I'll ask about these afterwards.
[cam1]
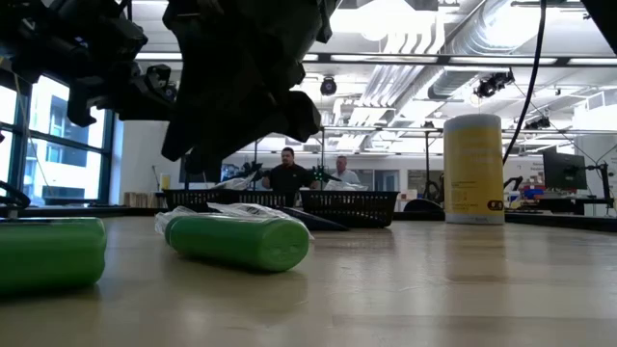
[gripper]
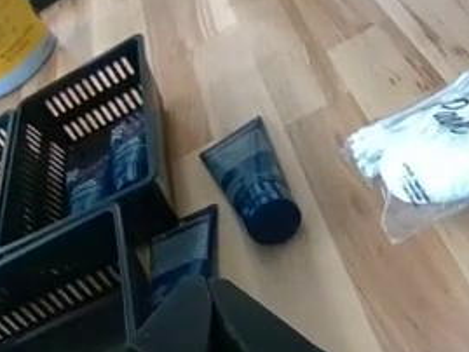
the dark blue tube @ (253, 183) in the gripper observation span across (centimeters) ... 3.1
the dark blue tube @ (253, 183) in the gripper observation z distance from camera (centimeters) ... 29.8
